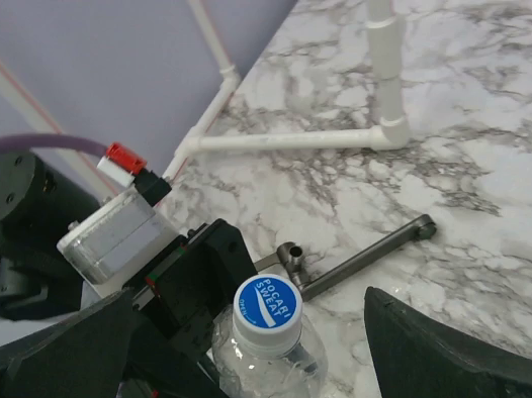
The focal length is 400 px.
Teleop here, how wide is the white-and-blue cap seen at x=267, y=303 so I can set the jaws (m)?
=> roughly 0.028 metres
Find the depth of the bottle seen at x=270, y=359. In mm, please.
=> About 181 millimetres.
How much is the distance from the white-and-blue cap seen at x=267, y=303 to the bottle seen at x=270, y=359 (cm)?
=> My estimate is 3.1 centimetres.
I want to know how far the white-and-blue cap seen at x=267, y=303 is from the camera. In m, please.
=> It's 0.167 metres away.
